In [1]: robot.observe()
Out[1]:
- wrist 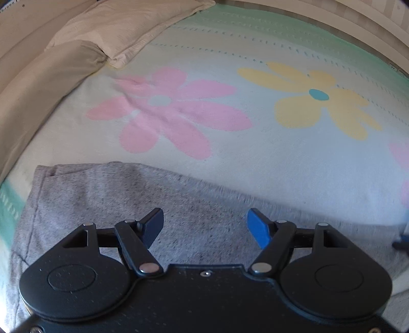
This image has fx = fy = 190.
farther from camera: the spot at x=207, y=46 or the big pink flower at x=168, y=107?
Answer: The spot at x=207, y=46 lies farther out.
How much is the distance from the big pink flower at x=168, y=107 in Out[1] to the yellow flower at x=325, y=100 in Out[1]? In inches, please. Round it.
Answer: About 12 inches.
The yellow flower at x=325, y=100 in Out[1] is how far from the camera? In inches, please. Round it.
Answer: 13 inches from the camera.
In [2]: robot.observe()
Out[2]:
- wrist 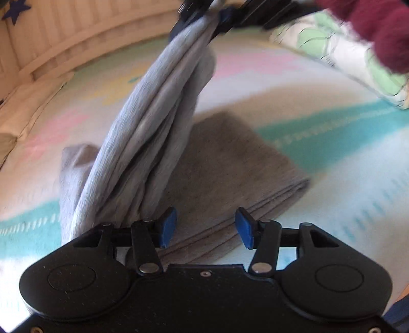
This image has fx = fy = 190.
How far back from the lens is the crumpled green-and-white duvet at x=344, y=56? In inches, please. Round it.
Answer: 14 inches or so.
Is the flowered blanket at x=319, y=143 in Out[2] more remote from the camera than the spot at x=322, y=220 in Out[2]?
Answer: Yep.
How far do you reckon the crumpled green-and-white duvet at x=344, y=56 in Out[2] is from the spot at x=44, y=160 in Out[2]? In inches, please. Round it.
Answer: It's about 31 inches.
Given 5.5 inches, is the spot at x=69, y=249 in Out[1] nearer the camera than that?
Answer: Yep.
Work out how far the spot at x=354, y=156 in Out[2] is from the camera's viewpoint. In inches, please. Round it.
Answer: 8 inches from the camera.
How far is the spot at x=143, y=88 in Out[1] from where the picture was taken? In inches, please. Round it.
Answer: It's roughly 13 inches from the lens.
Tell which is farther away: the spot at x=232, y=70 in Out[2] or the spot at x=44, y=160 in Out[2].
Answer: The spot at x=232, y=70 in Out[2] lies farther out.
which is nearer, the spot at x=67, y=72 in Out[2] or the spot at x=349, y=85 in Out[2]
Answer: The spot at x=349, y=85 in Out[2], it seems.
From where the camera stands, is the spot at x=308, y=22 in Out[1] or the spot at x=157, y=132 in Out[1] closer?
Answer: Closer: the spot at x=157, y=132 in Out[1]
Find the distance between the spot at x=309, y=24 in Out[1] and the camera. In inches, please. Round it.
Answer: Estimated at 23 inches.
